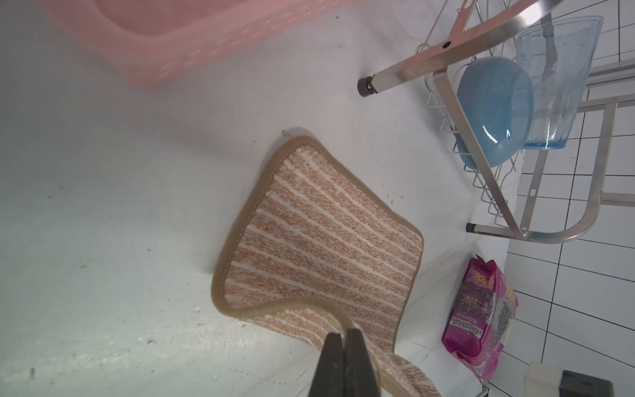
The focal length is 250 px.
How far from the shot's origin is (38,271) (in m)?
0.123

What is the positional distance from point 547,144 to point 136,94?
0.417 meters

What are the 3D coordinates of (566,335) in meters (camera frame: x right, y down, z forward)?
(0.510, 0.263, 0.480)

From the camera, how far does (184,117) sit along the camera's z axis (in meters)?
0.152

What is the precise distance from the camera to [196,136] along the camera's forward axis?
0.517 feet

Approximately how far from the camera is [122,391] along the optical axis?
150 millimetres

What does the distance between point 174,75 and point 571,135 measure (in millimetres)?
720

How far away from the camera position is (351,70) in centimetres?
22.7

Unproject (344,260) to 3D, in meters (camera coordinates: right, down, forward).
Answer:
(0.028, 0.059, 0.247)

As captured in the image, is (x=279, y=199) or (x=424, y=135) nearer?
(x=279, y=199)

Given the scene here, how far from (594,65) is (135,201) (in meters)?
0.787

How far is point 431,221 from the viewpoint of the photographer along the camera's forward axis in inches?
13.96

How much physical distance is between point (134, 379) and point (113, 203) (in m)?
0.102

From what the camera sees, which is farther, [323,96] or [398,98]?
[398,98]

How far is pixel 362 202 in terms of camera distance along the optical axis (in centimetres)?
25.7

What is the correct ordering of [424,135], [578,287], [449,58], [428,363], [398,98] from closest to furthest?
[449,58] → [398,98] → [424,135] → [428,363] → [578,287]

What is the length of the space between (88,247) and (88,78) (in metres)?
0.080

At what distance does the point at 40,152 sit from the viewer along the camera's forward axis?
119mm

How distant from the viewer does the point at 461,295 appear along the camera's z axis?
1.320ft

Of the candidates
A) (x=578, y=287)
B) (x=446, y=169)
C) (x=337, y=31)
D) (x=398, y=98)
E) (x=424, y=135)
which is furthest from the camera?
(x=578, y=287)

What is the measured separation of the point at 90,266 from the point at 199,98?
0.106 meters

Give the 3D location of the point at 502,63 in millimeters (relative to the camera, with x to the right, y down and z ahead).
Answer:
(185, -126, 237)

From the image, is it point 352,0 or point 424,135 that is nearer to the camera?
point 352,0
